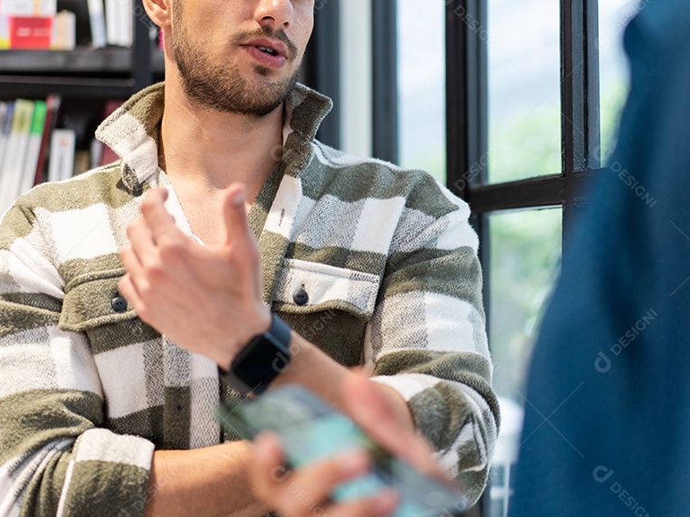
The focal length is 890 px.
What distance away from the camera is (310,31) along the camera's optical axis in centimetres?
145

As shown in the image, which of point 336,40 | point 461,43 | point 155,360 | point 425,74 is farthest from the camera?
point 336,40

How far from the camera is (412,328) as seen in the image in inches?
48.6

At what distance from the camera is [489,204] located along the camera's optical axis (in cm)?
179

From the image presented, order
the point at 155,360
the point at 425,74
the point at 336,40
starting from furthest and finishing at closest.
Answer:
the point at 336,40 → the point at 425,74 → the point at 155,360

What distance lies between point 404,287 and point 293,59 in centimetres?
40

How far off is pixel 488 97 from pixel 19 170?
3.42 ft

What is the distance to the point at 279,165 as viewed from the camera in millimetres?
1436

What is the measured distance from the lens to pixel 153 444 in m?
1.21

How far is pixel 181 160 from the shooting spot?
4.80 ft

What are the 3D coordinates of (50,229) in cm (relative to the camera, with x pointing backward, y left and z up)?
(-136, 44, 4)

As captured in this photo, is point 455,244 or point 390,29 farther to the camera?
point 390,29

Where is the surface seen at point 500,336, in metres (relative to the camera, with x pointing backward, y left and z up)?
(-1.92, -0.34, -0.17)

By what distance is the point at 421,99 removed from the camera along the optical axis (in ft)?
7.65

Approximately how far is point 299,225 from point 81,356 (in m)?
0.36

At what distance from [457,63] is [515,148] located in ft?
0.92

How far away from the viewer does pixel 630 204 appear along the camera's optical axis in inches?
15.9

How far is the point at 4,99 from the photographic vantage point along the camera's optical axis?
207 centimetres

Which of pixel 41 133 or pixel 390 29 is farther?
pixel 390 29

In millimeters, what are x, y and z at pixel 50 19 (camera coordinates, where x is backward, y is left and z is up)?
(-2042, 661, 539)

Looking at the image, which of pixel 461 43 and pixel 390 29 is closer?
pixel 461 43

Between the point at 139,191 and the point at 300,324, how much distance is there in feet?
1.12

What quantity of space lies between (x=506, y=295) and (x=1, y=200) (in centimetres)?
112
